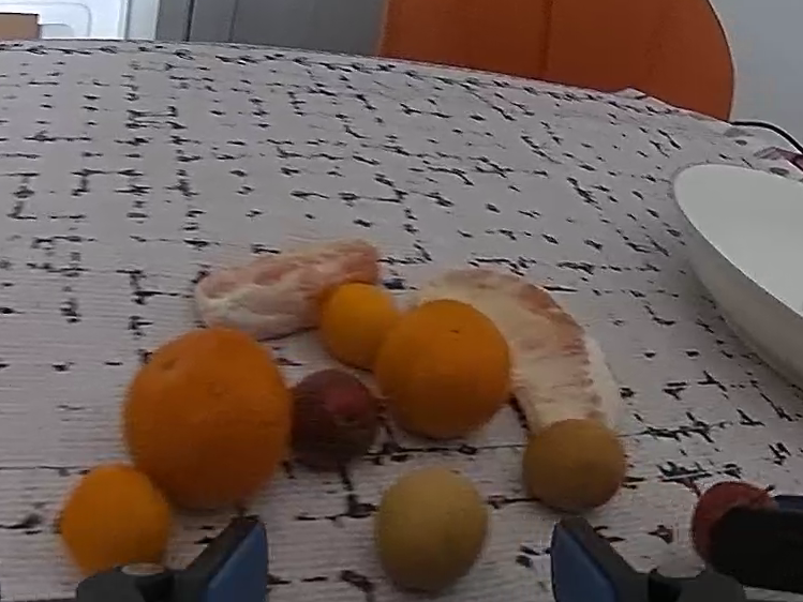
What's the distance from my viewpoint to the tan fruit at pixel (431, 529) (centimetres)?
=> It's roughly 17.4 cm from the lens.
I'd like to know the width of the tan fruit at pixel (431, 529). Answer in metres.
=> 0.026 m or so.
